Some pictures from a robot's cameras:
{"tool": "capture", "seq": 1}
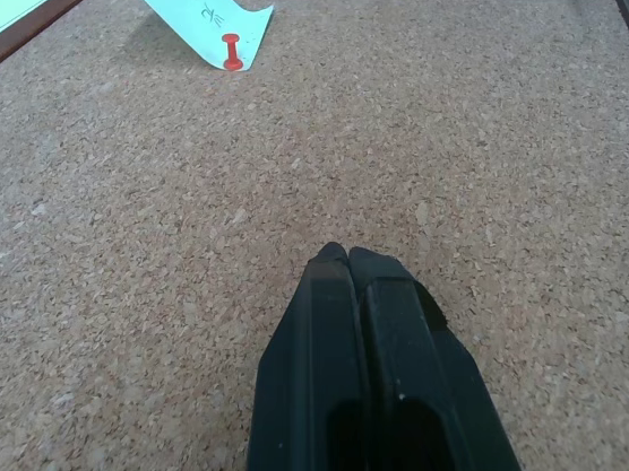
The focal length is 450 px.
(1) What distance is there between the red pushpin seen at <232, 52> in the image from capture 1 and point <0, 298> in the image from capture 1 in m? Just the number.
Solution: 0.116
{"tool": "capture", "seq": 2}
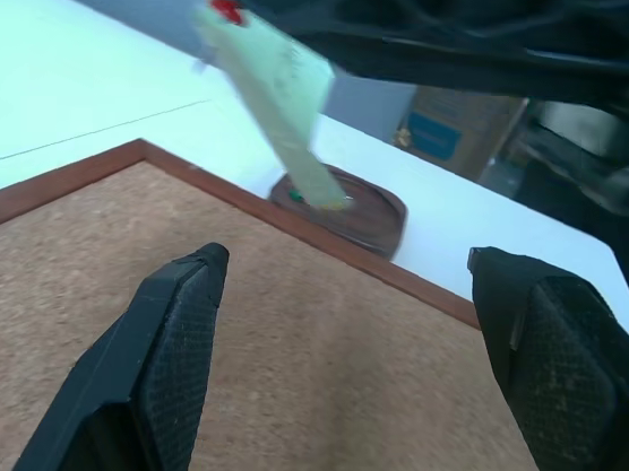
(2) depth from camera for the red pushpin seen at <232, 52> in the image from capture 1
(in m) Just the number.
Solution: 0.170
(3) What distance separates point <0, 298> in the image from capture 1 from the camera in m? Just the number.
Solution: 0.111
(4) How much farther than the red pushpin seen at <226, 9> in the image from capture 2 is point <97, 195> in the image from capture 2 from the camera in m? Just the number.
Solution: 0.151
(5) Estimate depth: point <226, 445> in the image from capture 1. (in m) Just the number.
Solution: 0.085
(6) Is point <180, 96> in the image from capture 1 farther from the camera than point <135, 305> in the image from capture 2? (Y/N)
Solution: Y
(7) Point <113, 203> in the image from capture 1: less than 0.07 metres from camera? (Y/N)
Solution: N
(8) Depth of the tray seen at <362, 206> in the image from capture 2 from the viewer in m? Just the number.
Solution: 0.308
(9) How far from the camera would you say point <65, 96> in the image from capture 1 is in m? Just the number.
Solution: 0.170
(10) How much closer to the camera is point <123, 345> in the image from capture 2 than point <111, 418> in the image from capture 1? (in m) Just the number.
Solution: 0.027
